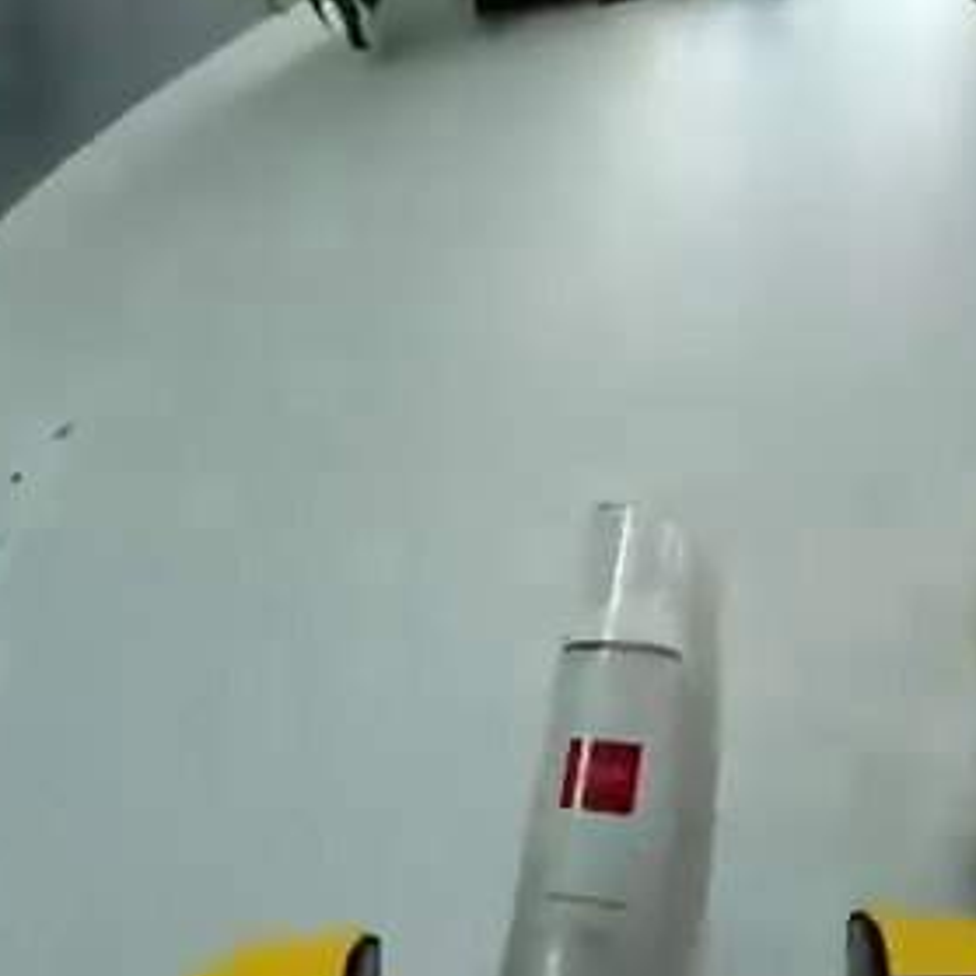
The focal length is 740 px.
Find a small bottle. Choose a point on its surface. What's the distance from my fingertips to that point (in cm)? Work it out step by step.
Where the fingertips would meet: pixel (569, 868), depth ≈ 12.4 cm
Small bottle: pixel (596, 890), depth ≈ 13.3 cm
Ahead = object depth − fingertip depth = 13.3 − 12.4 = 0.9 cm
Right of the fingertips ≈ 0.5 cm
Down from the fingertips ≈ 0.8 cm
Total distance = √(ahead² + right² + down²) = √(0.9² + 0.5² + 0.8²) = 1.3 cm
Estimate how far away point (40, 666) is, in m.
0.219
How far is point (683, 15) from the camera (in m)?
0.527
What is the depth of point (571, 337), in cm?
26.5
